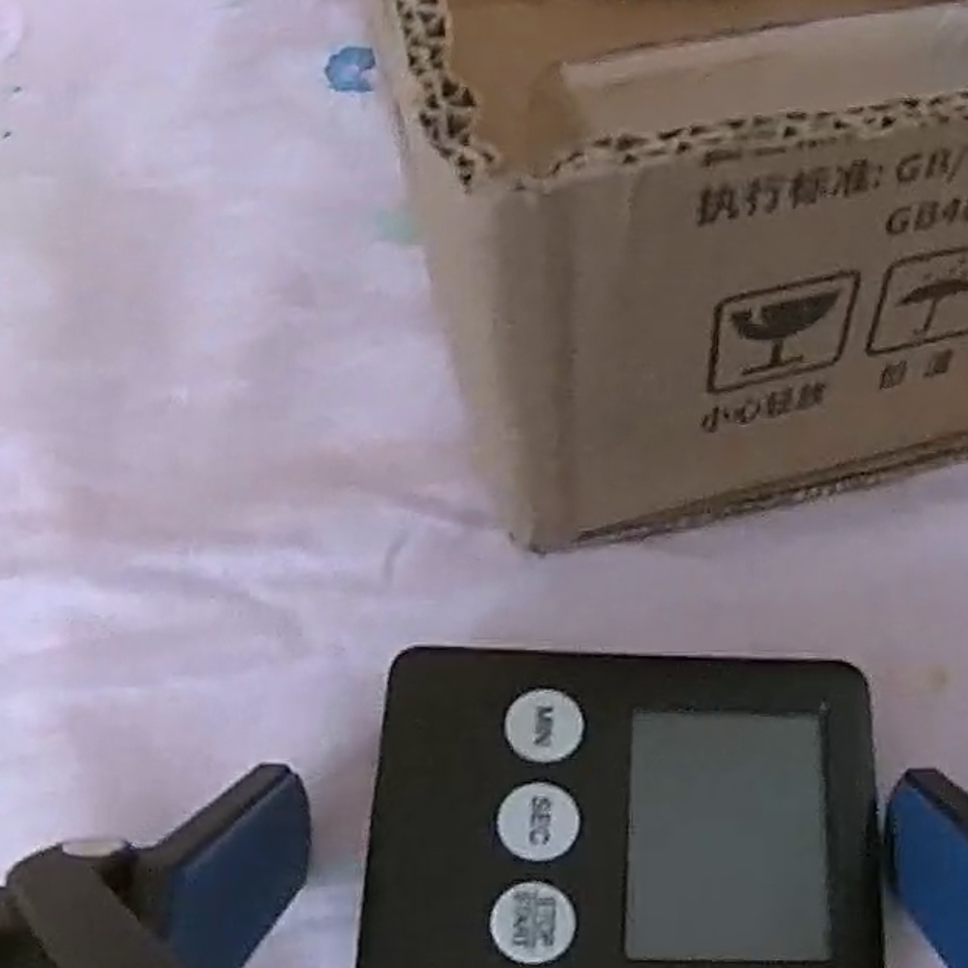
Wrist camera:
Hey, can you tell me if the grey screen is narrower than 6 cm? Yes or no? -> yes
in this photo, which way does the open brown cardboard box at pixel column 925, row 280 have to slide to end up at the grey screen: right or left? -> left
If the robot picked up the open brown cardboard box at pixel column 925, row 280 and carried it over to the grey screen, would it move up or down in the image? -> down
